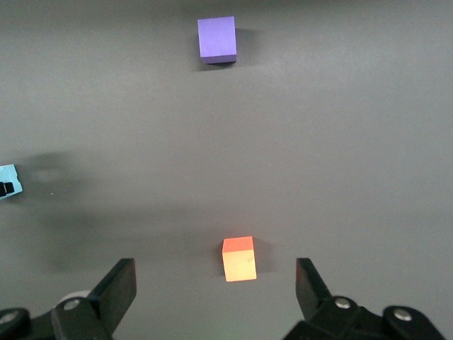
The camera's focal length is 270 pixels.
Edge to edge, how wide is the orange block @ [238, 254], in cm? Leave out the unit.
6.2

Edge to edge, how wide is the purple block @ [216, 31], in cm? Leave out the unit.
6.1

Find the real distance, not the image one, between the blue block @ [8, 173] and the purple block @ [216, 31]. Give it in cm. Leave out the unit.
49.7

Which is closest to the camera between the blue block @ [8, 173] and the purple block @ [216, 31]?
purple block

